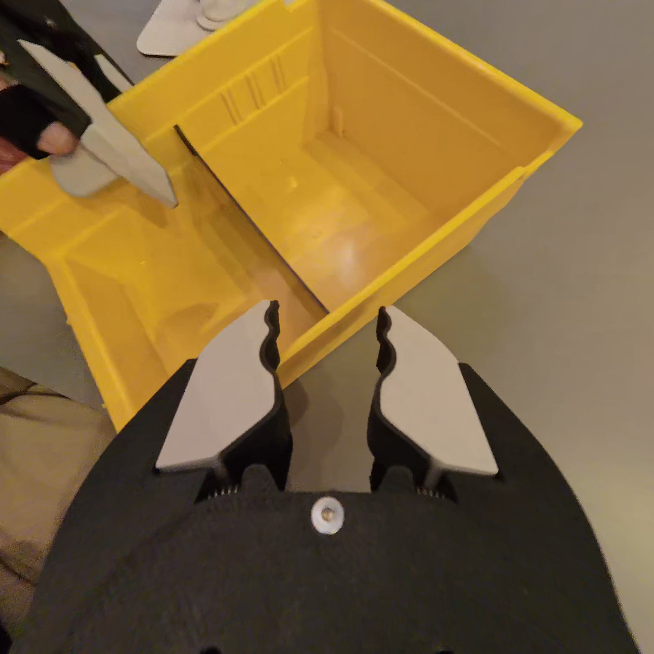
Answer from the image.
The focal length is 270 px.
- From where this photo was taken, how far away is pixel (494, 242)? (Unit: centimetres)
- 22.3 cm
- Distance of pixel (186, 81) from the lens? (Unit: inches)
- 7.4 in
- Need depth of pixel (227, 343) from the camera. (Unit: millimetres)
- 97 mm
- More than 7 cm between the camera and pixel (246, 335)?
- yes
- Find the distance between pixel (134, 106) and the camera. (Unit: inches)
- 7.2 in
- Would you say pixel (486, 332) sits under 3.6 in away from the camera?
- no
